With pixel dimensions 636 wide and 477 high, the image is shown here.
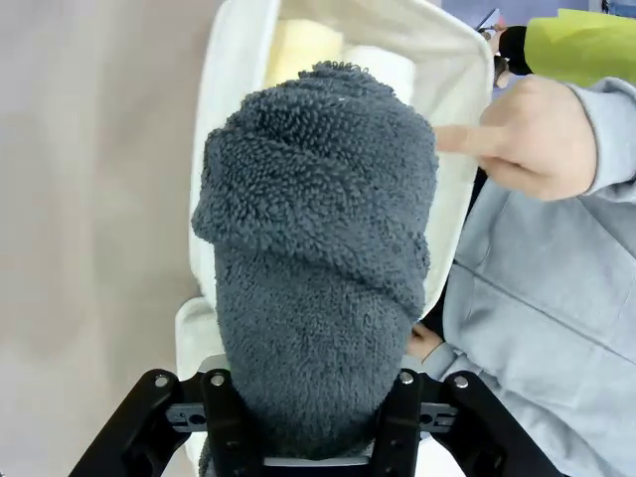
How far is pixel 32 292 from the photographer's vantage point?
27.4cm

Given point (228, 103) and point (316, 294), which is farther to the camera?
point (228, 103)

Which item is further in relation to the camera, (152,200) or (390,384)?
(152,200)

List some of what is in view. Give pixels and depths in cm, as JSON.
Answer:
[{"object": "pale yellow towel", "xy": [303, 51], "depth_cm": 26.1}, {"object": "dark grey towel", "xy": [318, 249], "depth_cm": 8.1}]

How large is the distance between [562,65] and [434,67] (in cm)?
126.3

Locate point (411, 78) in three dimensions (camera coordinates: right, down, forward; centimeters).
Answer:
(9.3, -17.0, 32.9)

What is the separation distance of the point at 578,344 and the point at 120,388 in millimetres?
596

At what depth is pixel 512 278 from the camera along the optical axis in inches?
19.09

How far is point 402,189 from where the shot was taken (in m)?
0.089

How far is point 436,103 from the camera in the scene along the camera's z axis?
345 mm

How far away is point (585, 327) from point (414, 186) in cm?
47.3

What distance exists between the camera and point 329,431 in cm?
9.1

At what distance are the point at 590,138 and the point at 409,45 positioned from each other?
19.8 centimetres

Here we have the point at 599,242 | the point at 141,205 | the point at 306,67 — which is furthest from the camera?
the point at 599,242

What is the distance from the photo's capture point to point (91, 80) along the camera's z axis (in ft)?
0.813

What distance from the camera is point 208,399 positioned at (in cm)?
9.2

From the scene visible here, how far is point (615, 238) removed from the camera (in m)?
0.372

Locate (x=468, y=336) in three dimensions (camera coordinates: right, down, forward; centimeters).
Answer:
(24.2, 14.7, 53.9)
